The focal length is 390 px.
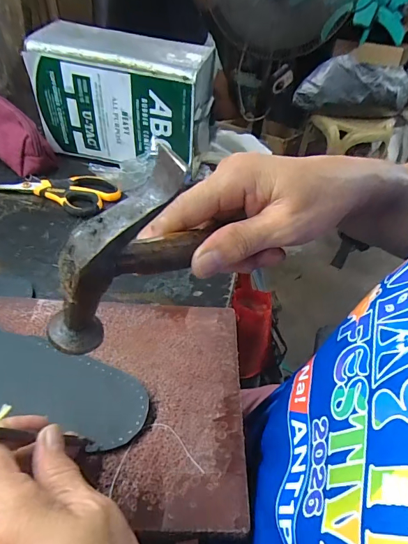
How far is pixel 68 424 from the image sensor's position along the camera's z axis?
268 millimetres

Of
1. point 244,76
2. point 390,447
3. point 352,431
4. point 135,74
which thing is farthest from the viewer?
point 244,76

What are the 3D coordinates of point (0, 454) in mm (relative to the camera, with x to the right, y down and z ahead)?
(-98, 88, 187)

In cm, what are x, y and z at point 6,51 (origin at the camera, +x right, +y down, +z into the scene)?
(-112.7, -125.9, 228.5)

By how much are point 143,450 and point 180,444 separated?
2.5 cm

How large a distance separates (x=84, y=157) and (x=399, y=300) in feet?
1.710

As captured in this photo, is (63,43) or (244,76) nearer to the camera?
(63,43)

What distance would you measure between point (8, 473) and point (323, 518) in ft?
0.484

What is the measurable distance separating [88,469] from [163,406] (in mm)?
63

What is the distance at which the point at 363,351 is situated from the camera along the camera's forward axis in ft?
0.671

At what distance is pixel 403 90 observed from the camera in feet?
4.737

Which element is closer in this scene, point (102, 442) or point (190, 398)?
point (102, 442)

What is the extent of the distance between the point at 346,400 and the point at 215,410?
4.55 inches

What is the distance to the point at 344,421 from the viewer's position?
191mm

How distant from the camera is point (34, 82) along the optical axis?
21.24 inches

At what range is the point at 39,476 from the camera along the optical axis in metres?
0.197

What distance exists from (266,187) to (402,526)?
167 mm

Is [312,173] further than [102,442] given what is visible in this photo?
No

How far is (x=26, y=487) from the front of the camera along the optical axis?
0.177 meters

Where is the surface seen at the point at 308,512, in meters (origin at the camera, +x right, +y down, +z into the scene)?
(0.051, 0.118, 0.187)

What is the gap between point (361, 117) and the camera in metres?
1.491

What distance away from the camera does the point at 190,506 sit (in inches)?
9.41

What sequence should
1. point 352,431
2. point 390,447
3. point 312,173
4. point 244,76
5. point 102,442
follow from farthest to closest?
point 244,76, point 102,442, point 312,173, point 352,431, point 390,447
